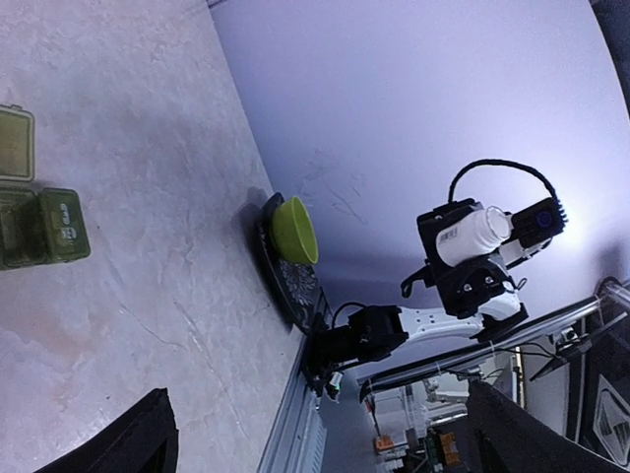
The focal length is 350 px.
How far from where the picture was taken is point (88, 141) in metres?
0.213

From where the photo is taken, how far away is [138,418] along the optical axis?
7.3cm

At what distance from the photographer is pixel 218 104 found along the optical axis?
20.29 inches

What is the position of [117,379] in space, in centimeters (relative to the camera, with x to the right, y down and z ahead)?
(-12.3, 8.8, 17.8)

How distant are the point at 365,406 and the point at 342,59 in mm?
843

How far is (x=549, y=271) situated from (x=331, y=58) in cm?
72.0

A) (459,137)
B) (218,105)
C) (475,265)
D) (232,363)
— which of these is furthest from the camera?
(459,137)

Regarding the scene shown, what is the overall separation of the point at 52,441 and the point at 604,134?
3.453ft

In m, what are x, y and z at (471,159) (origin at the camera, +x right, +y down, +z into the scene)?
(0.339, -0.171, 0.698)

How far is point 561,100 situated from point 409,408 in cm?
88.6

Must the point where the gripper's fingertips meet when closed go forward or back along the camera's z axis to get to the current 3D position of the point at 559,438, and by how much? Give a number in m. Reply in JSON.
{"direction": "back", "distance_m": 0.038}

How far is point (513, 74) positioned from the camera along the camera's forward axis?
0.641m

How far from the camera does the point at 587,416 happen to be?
2950 mm

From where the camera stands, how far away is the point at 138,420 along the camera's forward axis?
0.238 feet

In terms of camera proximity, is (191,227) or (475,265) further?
(191,227)

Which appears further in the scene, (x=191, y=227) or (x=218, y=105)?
(x=218, y=105)

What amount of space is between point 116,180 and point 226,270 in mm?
174

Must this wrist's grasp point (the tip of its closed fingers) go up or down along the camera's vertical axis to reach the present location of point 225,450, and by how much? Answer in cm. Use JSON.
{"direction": "down", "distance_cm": 13.1}

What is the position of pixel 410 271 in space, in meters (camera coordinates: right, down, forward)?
(0.216, 0.078, 0.771)

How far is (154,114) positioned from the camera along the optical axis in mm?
318

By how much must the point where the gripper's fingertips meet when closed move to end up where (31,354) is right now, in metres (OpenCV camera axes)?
(-0.144, 0.008, 0.032)

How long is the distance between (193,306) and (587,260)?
0.902m

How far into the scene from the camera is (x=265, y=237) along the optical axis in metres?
0.510

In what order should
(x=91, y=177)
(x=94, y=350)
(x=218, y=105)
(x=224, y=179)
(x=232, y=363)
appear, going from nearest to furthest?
1. (x=94, y=350)
2. (x=91, y=177)
3. (x=232, y=363)
4. (x=224, y=179)
5. (x=218, y=105)

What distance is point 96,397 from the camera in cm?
15.7

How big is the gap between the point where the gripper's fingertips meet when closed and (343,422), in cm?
58.6

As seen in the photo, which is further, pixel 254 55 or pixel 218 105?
pixel 254 55
